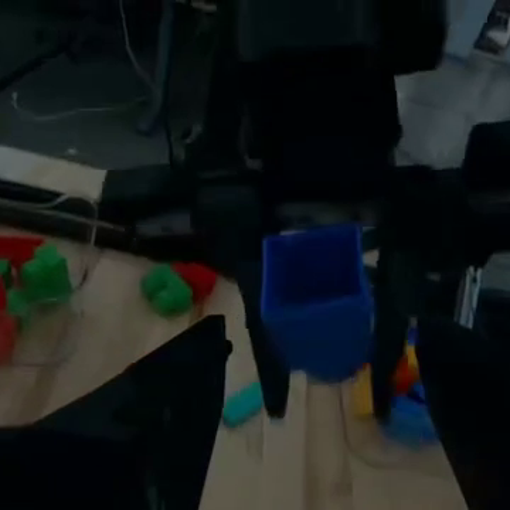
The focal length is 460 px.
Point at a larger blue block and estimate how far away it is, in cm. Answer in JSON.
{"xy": [298, 319], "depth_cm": 13.6}
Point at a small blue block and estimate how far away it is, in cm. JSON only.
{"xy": [244, 404], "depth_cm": 47.0}
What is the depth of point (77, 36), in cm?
328.4
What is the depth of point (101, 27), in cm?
339.3
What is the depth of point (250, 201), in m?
0.172
